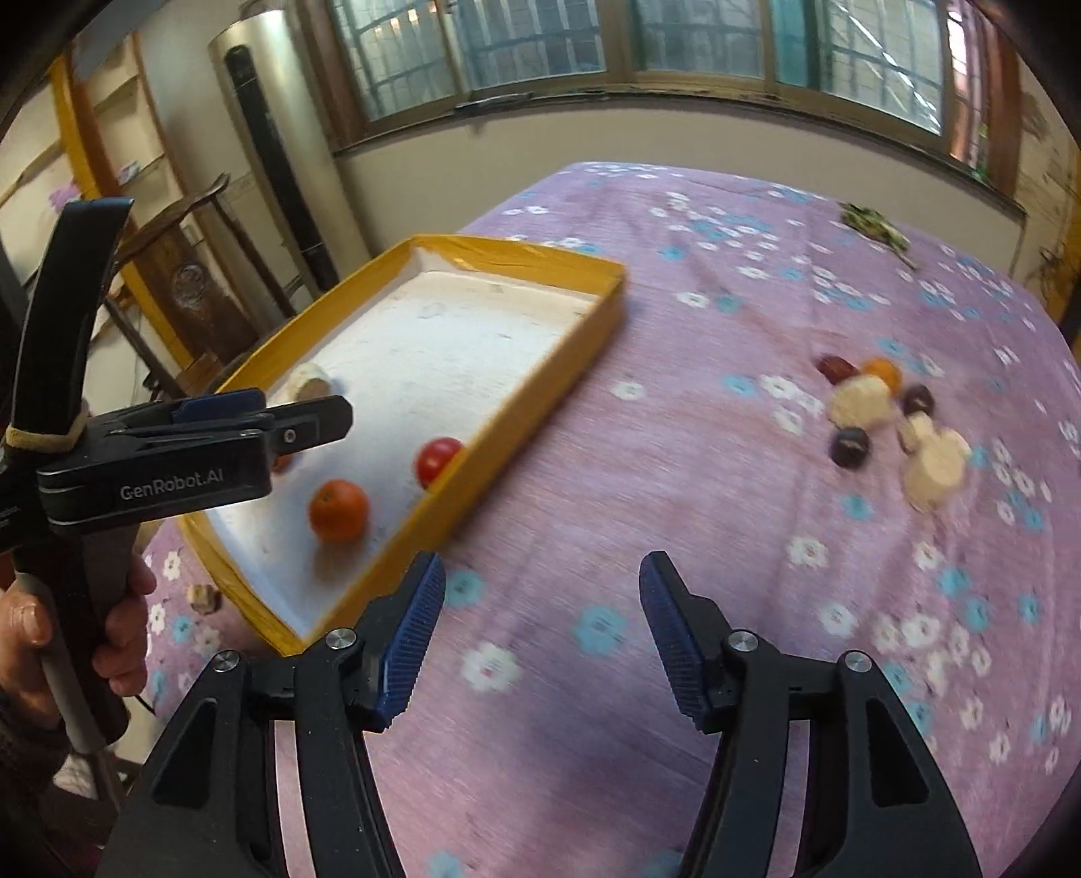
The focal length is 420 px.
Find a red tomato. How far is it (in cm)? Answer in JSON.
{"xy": [433, 458], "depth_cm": 20.5}
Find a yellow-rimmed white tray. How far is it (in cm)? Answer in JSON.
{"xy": [459, 336], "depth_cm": 30.6}
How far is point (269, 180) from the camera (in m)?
1.181
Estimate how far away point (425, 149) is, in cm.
130.3
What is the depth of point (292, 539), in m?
0.214
